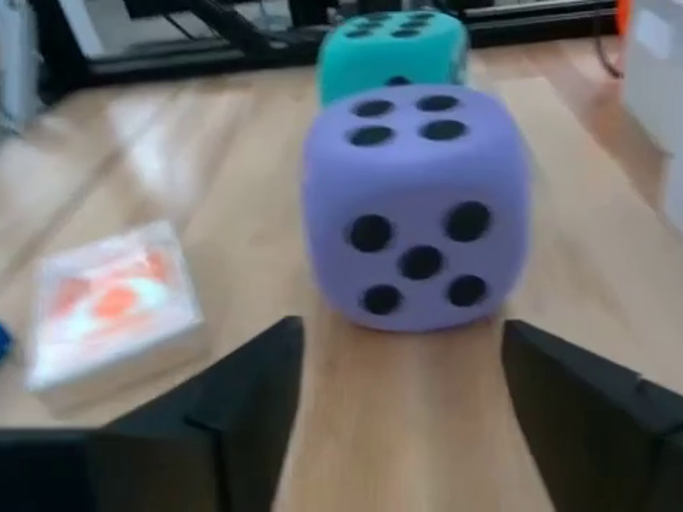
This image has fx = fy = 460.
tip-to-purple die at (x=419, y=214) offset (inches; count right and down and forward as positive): +0.4, -0.6, +2.2
